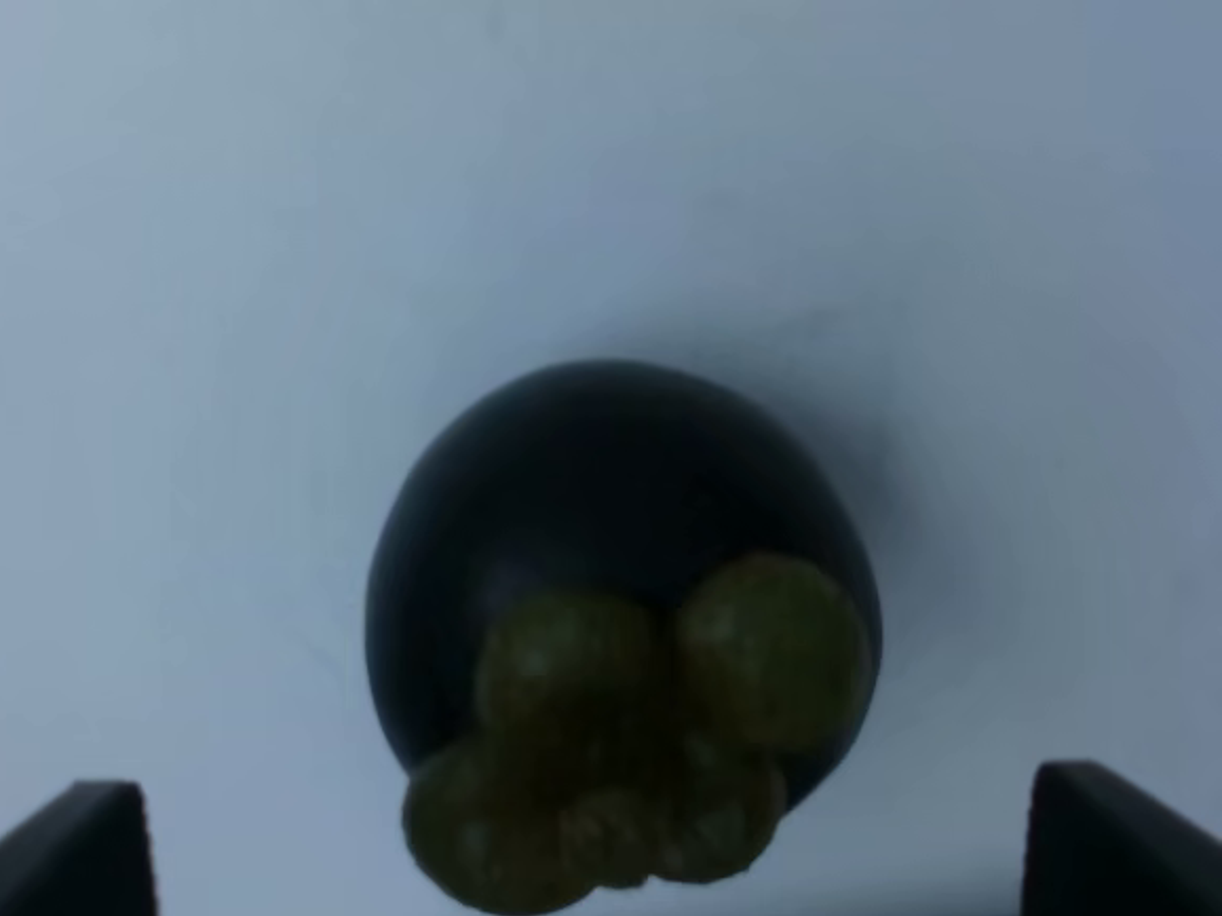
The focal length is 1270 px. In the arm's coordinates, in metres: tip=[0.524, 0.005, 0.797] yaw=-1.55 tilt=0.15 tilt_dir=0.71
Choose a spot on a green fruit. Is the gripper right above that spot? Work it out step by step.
Green fruit: pixel (773, 653)
Going straight down, the gripper lands at: (597, 809)
Gap right in the picture ≈ 0.016 m
Gap up in the picture ≈ 0.015 m
Picture right, in the arm's axes = (cos(yaw), sin(yaw)) = (cos(-1.55), sin(-1.55)) = (0.021, -1.000)
Picture up, in the arm's axes = (-sin(yaw), cos(yaw)) = (1.000, 0.021)
Move = gap right · picture right + gap up · picture up = 0.016 · (0.021, -1.000) + 0.015 · (1.000, 0.021) = (0.015, -0.016) m
New position = tip + move = (0.524, 0.005) + (0.015, -0.016) = (0.539, -0.011) m
Length of the move = √(0.015² + (-0.016)²) = 0.022 m
Lined up (within 0.02 m)? 0.022 ≥ 0.02, so no
